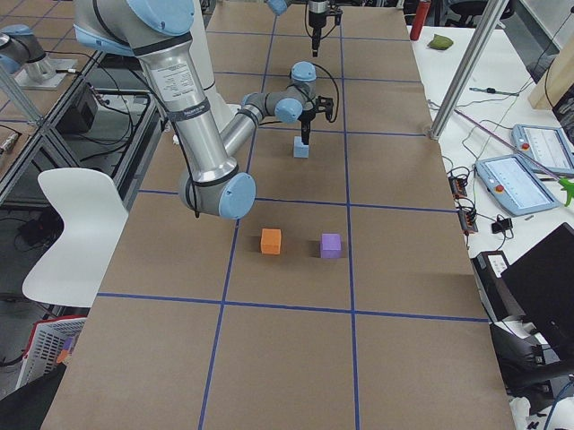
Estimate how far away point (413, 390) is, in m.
0.88
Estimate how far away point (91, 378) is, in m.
0.90
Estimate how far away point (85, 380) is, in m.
0.90
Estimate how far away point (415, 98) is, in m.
1.60
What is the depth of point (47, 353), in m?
1.63
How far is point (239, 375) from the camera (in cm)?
90.3
